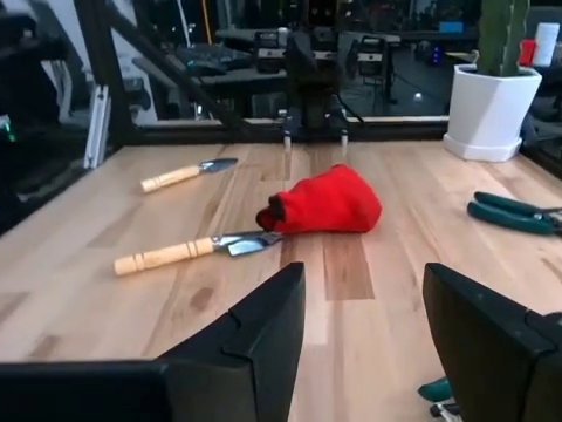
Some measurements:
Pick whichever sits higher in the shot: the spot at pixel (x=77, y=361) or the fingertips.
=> the fingertips
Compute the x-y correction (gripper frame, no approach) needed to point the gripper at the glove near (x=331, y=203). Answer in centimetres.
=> left: 1.5 and down: 8.1
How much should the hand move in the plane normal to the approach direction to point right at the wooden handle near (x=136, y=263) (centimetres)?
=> left: 20.4 and down: 12.0
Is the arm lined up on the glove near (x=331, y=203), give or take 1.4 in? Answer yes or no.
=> no
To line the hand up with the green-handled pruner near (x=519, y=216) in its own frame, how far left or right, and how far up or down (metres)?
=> right: 0.203 and down: 0.105
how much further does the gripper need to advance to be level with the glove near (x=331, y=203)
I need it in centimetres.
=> 28.9
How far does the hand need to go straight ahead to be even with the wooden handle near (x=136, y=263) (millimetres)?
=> 227
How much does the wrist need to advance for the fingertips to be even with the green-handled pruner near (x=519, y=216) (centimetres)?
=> 31.3
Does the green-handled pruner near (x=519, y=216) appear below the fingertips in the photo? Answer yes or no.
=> no
